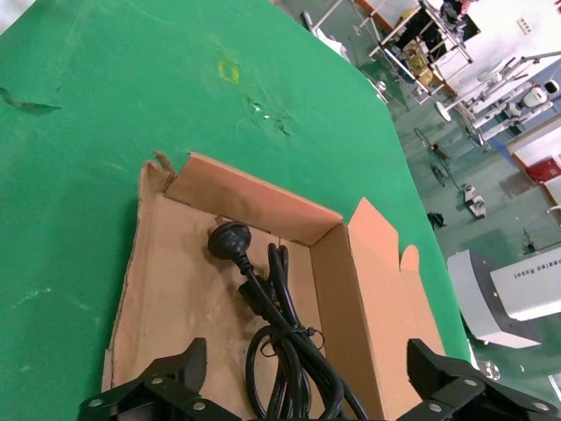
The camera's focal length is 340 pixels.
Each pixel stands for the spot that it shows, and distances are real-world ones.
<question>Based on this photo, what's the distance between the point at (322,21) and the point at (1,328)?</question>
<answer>As the crow flies, the point at (322,21) to the point at (1,328) is 376.4 cm.</answer>
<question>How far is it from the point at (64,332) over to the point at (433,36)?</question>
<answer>Taking depth into account, the point at (64,332) and the point at (433,36) are 491.2 cm apart.</answer>
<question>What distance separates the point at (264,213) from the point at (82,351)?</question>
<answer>The vector from the point at (264,213) to the point at (82,351) has a length of 18.2 cm.</answer>
